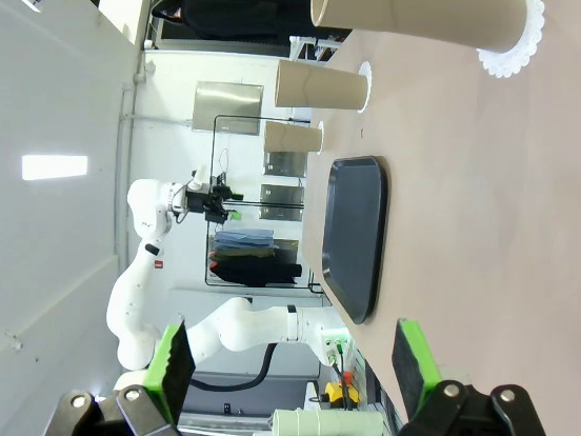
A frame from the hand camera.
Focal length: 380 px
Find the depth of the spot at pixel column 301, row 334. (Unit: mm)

1079

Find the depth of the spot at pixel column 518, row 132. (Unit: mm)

250

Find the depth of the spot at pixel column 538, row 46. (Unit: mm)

218

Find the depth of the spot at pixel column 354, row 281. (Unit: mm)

641

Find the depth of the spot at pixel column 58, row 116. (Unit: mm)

2471

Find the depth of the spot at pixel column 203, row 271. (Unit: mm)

4432

